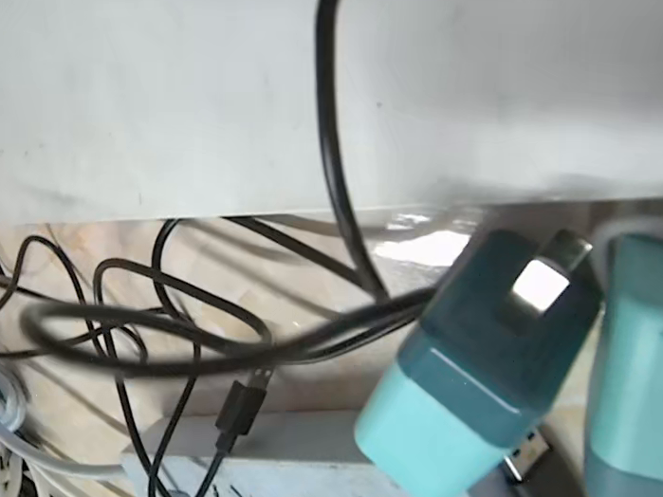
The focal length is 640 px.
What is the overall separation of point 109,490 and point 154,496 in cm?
12.4

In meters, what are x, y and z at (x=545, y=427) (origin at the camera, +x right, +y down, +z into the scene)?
(0.052, 0.042, 0.176)

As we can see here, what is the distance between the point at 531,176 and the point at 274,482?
12.4 cm

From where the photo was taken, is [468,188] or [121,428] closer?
[468,188]

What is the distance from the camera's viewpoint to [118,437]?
0.329 metres

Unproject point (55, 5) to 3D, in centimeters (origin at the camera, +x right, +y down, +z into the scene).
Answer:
(-8.6, -7.1, 18.6)

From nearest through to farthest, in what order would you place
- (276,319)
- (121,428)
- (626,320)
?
1. (626,320)
2. (276,319)
3. (121,428)

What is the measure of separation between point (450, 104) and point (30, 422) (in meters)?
0.380

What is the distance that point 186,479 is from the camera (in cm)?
24.2

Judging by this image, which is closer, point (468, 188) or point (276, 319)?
point (468, 188)

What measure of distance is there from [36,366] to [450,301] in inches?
11.90

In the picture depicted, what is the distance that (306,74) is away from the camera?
148 mm

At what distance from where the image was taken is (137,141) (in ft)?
0.628

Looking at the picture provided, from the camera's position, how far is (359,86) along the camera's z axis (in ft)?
0.470

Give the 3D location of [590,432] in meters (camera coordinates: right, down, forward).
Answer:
(0.047, 0.033, 0.133)

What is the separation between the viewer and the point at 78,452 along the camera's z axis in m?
0.376

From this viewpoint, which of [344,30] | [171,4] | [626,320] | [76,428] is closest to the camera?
[626,320]

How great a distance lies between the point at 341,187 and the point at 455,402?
5.3 centimetres

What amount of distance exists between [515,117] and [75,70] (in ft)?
0.447

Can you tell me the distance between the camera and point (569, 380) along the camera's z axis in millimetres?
166

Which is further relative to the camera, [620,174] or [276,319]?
[276,319]

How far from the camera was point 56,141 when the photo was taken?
0.711 feet

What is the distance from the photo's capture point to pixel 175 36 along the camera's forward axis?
0.165 meters
